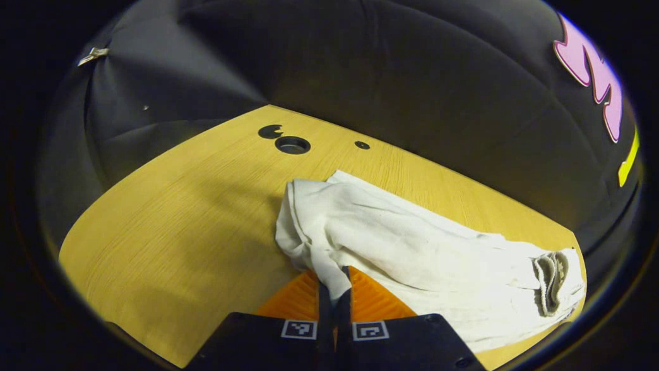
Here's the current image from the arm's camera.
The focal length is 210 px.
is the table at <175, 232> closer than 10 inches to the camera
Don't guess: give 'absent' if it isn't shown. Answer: yes
